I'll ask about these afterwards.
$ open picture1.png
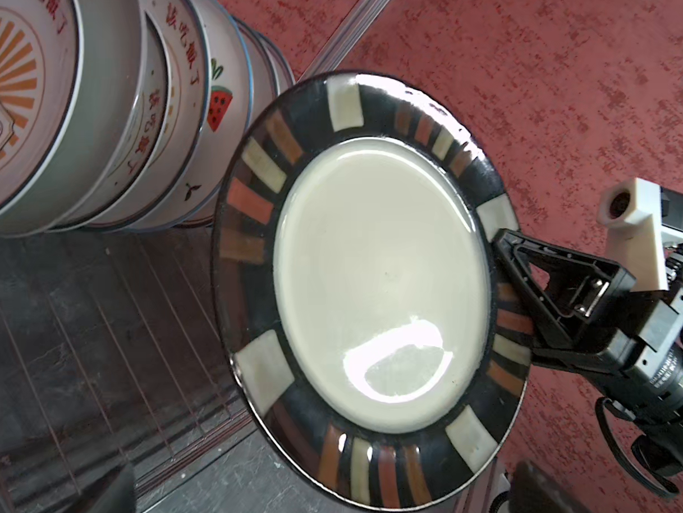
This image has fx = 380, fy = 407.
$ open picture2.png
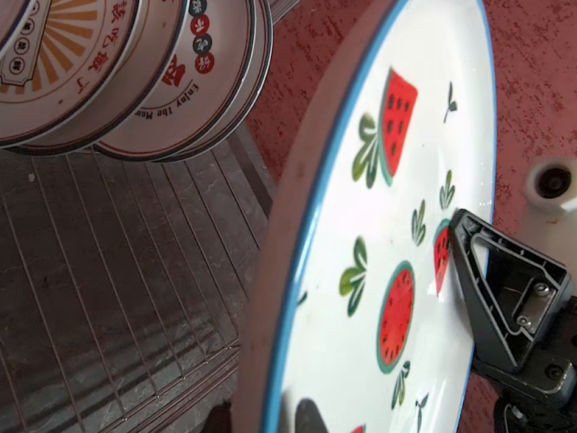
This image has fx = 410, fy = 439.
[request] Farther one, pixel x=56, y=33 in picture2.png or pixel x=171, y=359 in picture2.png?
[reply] pixel x=171, y=359 in picture2.png
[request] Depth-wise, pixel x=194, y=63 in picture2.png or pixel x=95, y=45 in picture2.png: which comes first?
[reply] pixel x=95, y=45 in picture2.png
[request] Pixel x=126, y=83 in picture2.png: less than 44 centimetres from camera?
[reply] yep
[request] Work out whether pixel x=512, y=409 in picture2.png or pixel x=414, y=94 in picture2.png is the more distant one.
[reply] pixel x=512, y=409 in picture2.png
